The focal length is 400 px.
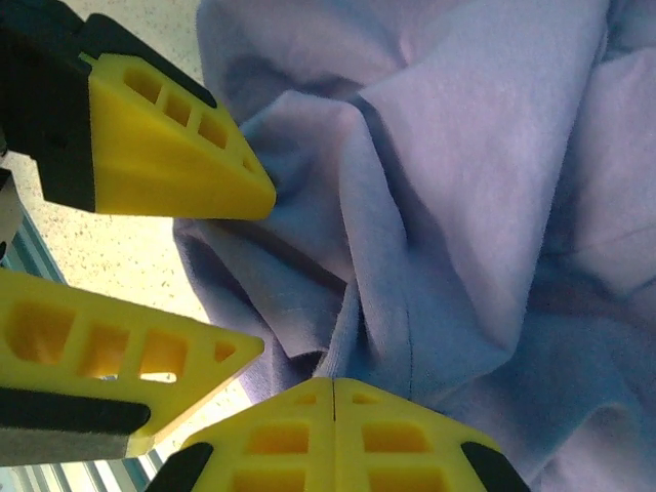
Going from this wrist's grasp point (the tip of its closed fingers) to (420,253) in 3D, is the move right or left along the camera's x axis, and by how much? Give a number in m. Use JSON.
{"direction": "right", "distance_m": 0.029}

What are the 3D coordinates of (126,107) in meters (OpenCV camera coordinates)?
(-0.054, -0.038, 0.107)

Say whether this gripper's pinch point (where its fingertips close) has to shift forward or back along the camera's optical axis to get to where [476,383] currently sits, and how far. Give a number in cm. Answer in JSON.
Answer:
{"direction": "forward", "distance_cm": 2.8}

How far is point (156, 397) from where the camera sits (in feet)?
0.27

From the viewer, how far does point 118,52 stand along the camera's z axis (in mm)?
111

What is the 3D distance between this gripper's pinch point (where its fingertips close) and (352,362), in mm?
13

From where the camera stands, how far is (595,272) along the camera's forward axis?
12.4 cm

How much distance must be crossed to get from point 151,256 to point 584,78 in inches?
9.79

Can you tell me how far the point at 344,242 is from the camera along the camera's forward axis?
0.472ft

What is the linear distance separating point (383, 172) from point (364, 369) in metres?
0.07

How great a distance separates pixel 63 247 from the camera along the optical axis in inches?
12.32

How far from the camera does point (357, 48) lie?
158mm

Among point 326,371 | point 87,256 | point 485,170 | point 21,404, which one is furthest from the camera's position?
point 87,256

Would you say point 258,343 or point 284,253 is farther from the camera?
point 284,253

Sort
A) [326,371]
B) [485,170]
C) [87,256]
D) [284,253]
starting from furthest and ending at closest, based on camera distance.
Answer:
[87,256] → [284,253] → [485,170] → [326,371]

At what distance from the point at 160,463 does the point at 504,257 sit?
9.00 inches

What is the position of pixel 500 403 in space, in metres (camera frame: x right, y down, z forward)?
(0.051, 0.046, 0.120)

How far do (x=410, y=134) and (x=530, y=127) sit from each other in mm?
39

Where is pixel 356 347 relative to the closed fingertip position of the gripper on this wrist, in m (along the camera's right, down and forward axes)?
(0.006, -0.008, 0.015)

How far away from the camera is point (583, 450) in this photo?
0.12 metres

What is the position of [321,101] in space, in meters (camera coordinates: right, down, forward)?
(-0.003, -0.053, 0.143)

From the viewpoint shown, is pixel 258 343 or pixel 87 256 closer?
pixel 258 343

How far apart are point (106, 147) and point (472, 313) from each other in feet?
0.39

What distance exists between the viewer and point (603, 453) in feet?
0.39

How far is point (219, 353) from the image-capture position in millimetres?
98

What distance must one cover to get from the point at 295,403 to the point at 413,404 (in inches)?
0.89

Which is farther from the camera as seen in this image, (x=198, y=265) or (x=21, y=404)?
(x=198, y=265)
